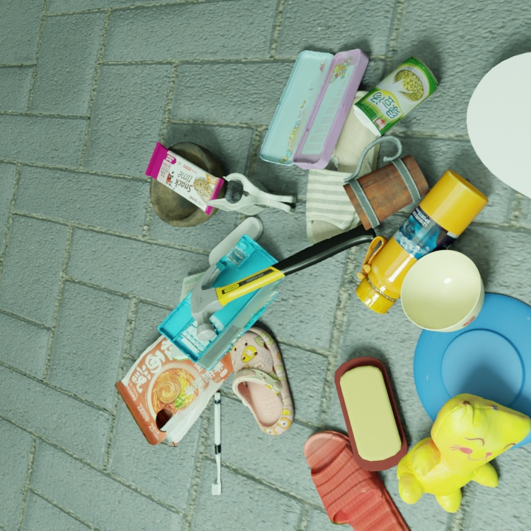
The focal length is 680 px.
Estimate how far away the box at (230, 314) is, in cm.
115.2
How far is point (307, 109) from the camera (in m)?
1.12
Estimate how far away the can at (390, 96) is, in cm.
104.3
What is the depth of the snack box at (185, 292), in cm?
124.9
